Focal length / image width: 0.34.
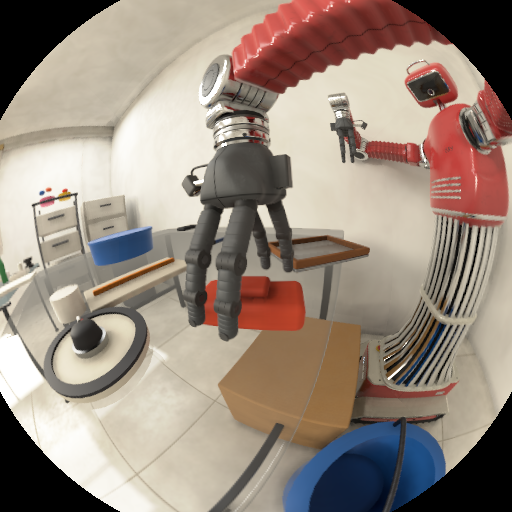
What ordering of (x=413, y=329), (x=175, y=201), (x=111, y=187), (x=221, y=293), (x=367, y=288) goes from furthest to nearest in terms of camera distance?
1. (x=111, y=187)
2. (x=175, y=201)
3. (x=367, y=288)
4. (x=413, y=329)
5. (x=221, y=293)

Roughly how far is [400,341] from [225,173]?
864mm

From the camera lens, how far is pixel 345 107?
411 mm

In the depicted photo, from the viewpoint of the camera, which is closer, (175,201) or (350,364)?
(350,364)

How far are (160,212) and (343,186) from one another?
1.750 meters

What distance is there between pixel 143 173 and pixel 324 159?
6.675 ft

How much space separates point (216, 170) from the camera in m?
0.127

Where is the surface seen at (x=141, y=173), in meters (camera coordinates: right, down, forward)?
(-1.451, -1.046, 1.708)

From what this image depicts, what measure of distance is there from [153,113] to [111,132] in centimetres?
188.4

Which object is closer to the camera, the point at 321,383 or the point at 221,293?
the point at 221,293

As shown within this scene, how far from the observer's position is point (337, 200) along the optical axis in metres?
0.867

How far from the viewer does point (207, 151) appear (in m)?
1.169

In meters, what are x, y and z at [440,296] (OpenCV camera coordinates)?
(0.582, 0.128, 0.317)

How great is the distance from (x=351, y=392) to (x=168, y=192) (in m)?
1.952

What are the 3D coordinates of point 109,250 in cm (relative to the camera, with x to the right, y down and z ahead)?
(-50.5, -1.9, 45.3)

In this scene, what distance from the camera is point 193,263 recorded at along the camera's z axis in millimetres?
140

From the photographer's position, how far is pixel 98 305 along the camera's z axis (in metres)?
0.201

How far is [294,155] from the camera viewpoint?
0.898 metres

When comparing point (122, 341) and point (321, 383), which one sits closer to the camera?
point (122, 341)

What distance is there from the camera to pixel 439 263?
0.345 m

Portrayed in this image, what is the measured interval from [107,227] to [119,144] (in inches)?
67.07

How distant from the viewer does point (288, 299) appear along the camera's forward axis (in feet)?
0.582

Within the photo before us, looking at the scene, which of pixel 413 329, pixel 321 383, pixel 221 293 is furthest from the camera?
pixel 413 329
